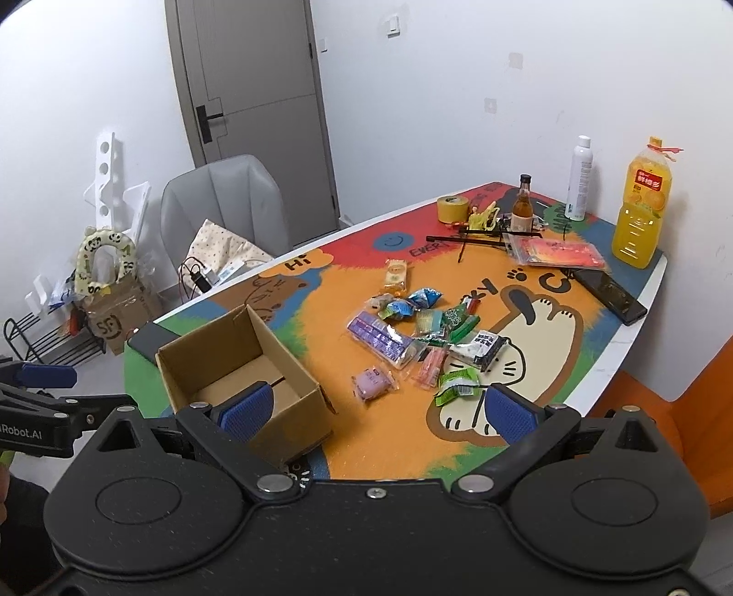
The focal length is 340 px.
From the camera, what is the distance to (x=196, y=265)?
105.7cm

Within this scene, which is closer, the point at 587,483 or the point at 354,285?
the point at 587,483

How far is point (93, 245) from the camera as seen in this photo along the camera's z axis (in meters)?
1.25

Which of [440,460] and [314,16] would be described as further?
[314,16]

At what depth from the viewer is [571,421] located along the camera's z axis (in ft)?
0.25

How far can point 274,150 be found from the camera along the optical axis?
1.95 m

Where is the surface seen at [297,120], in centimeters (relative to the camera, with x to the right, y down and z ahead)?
(-50.2, -116.4, 192.1)

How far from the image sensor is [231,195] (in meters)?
1.15

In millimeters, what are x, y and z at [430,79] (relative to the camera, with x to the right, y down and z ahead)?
(217, -892, 1142)

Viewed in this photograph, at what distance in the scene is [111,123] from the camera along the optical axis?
1.26 meters

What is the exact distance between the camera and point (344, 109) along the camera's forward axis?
5.788 feet

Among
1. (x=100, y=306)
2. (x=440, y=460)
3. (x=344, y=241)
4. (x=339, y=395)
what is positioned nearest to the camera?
(x=440, y=460)

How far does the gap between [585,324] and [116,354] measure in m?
2.23

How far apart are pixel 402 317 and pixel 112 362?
1.93m

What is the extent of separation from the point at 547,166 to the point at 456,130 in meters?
0.42

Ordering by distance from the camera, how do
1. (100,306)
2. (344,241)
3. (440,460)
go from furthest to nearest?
(100,306) > (344,241) > (440,460)

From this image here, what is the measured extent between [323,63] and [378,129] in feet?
2.24

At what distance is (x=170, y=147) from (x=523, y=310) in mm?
1980

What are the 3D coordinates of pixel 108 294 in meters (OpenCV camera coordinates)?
(-1.429, -0.050, 1.415)

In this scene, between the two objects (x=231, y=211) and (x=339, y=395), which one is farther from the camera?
(x=231, y=211)

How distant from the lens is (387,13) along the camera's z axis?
43.37 inches

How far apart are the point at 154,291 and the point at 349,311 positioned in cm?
167.9

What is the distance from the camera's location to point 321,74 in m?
1.80
